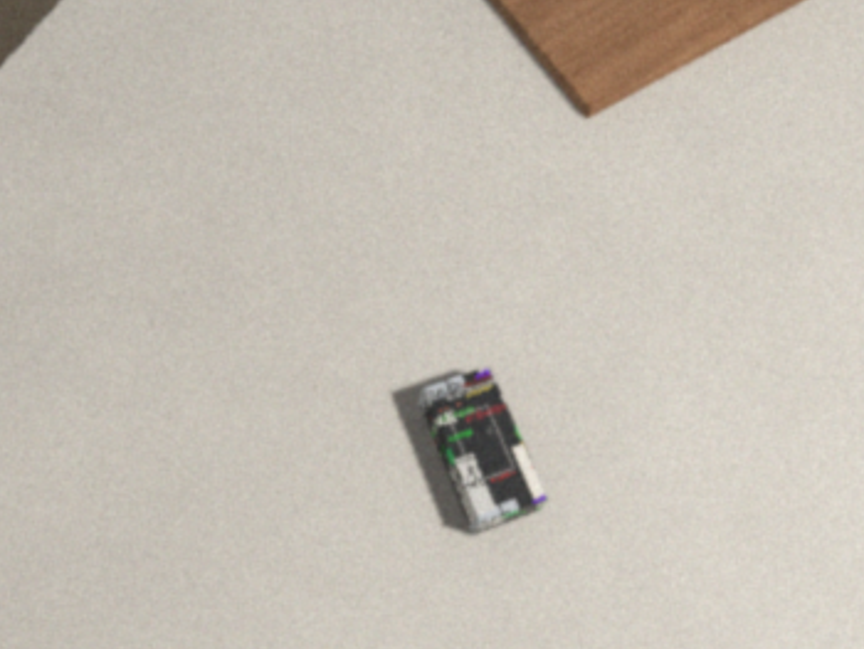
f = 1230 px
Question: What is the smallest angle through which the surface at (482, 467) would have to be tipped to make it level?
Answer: About 0 degrees

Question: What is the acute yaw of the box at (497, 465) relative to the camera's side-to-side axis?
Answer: About 68 degrees

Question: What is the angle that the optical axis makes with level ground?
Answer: About 66 degrees

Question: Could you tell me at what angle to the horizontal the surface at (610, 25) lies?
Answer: About 0 degrees

